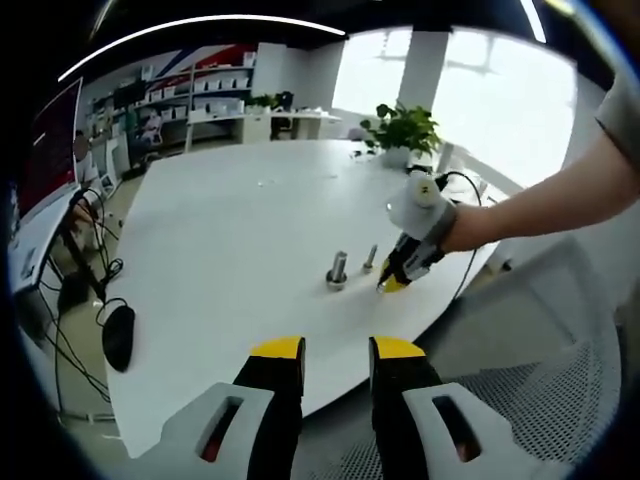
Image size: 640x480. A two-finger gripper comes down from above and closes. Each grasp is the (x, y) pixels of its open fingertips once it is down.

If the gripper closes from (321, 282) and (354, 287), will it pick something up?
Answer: No

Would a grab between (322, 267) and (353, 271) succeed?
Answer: Yes

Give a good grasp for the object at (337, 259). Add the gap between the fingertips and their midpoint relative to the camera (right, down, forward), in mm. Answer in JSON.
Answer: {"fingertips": [[324, 268], [352, 270]], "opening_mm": 46, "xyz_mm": [8, 41, 342]}

